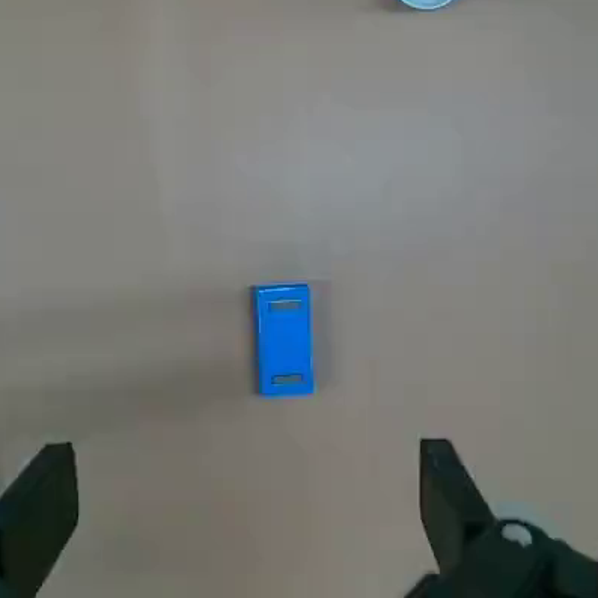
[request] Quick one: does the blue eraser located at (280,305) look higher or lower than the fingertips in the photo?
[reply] higher
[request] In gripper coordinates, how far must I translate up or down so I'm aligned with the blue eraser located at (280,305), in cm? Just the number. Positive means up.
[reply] -6
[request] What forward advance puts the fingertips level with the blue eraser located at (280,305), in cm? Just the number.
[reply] 40
